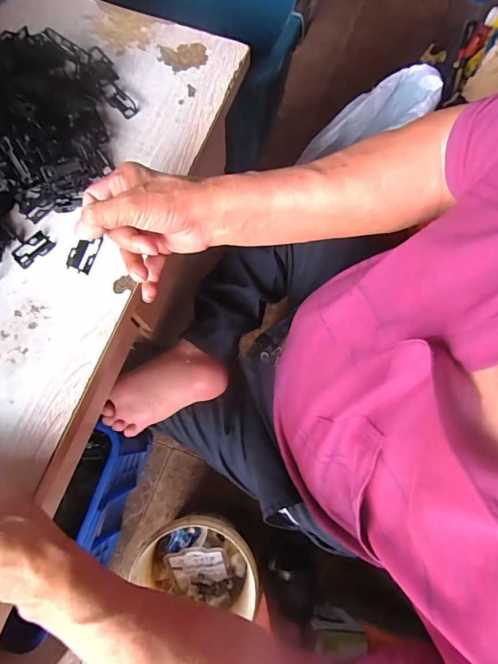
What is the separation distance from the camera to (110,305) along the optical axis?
37.8cm

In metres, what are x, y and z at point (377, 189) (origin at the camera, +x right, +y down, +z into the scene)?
(0.109, -0.120, 0.319)

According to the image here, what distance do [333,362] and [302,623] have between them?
69.8 cm

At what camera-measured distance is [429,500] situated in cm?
20.1

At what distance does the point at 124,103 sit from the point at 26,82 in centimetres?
10.0

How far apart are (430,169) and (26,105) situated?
0.393m

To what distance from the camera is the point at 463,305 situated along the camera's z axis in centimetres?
22.2

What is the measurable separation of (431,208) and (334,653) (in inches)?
32.15

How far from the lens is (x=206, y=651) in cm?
28.4

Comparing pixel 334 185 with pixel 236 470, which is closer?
pixel 334 185

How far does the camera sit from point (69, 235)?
0.398 m

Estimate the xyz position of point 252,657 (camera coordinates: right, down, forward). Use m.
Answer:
(0.002, 0.252, 0.292)

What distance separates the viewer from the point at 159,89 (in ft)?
1.488

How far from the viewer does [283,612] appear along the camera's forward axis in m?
0.770

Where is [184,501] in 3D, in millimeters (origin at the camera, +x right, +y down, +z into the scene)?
(-176, 464, 1032)

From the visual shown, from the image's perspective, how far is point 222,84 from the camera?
454 millimetres

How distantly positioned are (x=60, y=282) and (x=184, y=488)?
2.678ft

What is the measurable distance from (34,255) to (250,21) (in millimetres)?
812

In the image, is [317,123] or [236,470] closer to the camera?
[236,470]

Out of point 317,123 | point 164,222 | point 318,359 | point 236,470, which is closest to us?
point 164,222

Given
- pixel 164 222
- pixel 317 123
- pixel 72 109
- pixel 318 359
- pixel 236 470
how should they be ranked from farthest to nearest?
pixel 317 123
pixel 236 470
pixel 72 109
pixel 318 359
pixel 164 222

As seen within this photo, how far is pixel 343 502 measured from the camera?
361 mm

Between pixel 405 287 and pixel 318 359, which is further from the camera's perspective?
pixel 318 359
